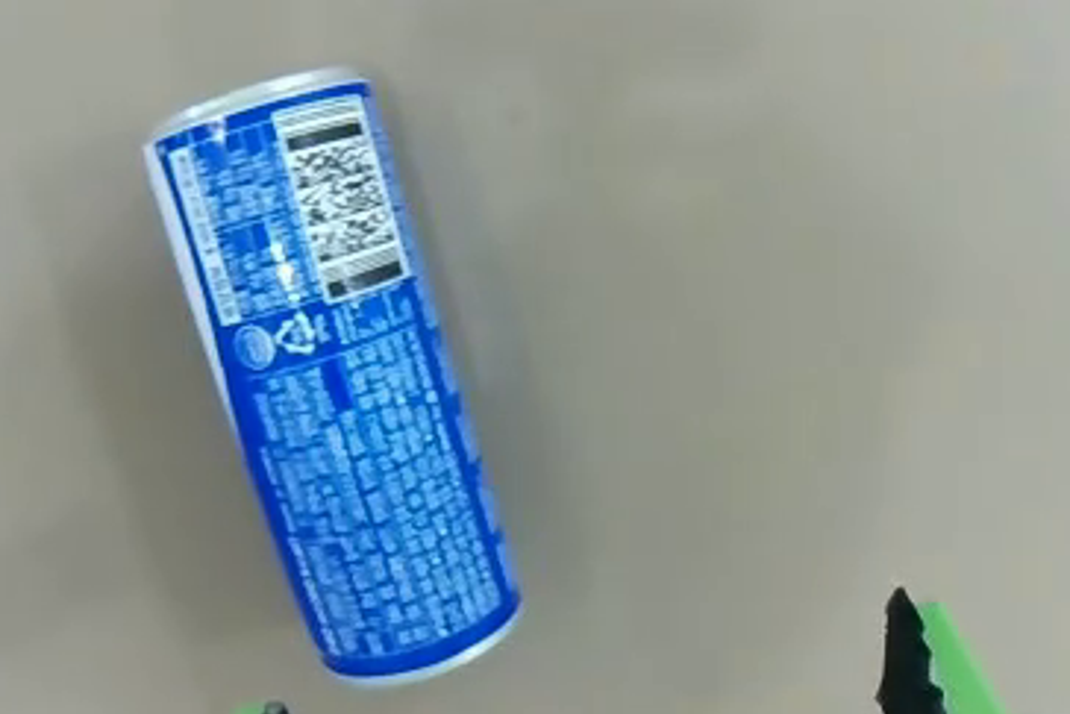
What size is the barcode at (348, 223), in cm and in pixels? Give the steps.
Actual size: about 4.0 cm
Edge pixels: (315, 104), (368, 290)
Size in pixels = sqrt((368 - 315)^2 + (290 - 104)^2) = 193 px
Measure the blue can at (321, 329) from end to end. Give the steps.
Actual size: about 13.2 cm
Edge pixels: (246, 88), (430, 674)
Size in pixels = sqrt((430 - 246)^2 + (674 - 88)^2) = 614 px
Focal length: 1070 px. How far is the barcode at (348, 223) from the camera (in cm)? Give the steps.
Distance from the camera = focal length * actual size / size in pixels = 1070 * 4.0 / 193 = 22.2 cm
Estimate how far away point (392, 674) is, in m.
0.23
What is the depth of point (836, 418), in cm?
28.8
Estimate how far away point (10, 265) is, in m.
0.25
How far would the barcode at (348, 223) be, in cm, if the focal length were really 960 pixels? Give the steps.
Distance from the camera = focal length * actual size / size in pixels = 960 * 4.0 / 193 = 19.9 cm
